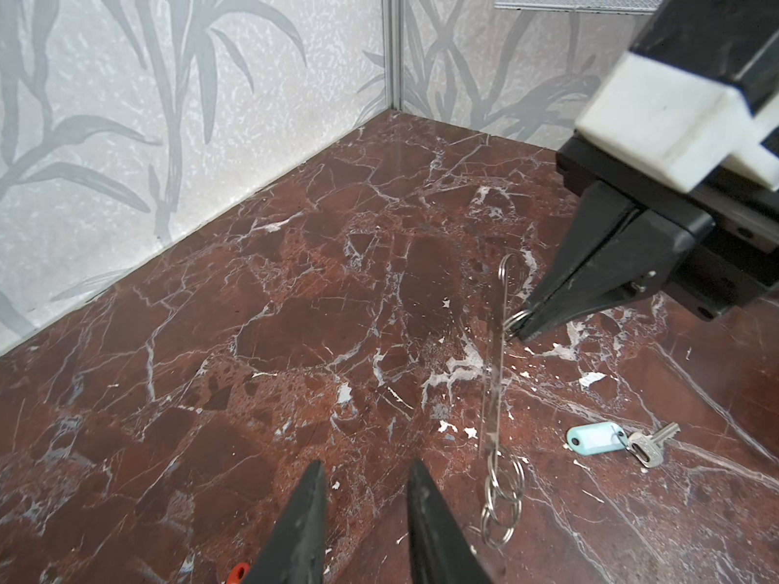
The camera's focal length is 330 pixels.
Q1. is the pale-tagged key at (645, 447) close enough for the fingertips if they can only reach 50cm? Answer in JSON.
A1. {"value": true}

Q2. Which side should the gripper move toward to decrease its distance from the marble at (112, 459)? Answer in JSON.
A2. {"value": "left"}

